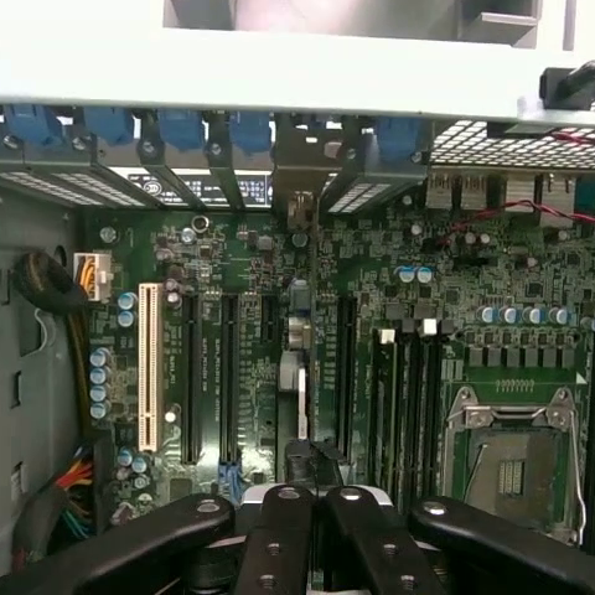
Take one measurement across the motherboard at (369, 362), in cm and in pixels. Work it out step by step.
Actual size ~ 27.4 cm
Edge pixels: (91, 350), (591, 373)
Size in the image = sqrt((591 - 91)**2 + (373 - 350)**2) = 501 px
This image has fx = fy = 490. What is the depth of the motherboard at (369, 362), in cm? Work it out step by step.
Depth = focal length * actual size / size in the image = 490 * 27.4 / 501 = 26.8 cm
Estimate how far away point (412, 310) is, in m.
0.262
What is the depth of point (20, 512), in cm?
20.3
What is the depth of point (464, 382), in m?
0.267
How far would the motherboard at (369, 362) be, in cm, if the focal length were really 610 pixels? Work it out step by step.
Depth = focal length * actual size / size in the image = 610 * 27.4 / 501 = 33.4 cm
